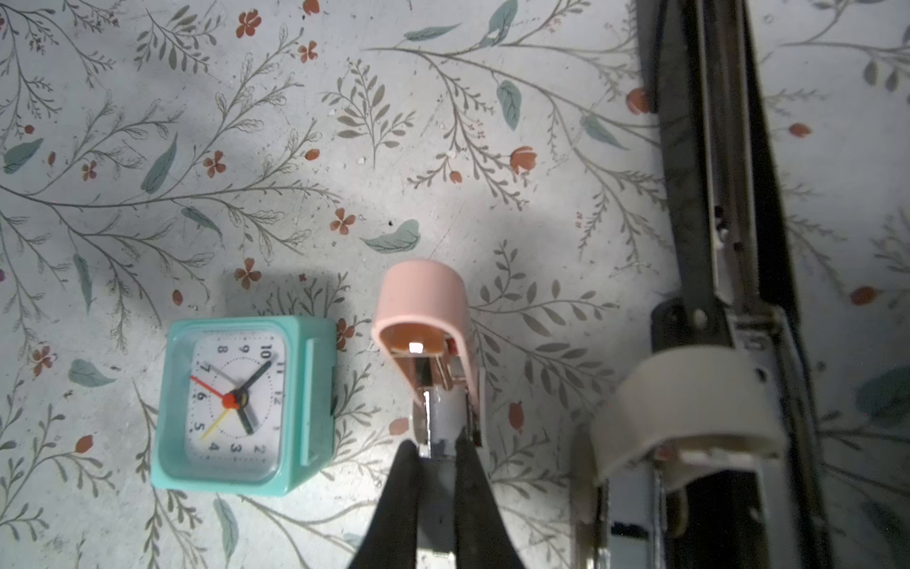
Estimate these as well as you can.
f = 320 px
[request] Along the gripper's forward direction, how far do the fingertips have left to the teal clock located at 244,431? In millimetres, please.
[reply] Around 22 millimetres to go.
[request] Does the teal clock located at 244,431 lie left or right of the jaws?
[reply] Left, as far as I can tell.
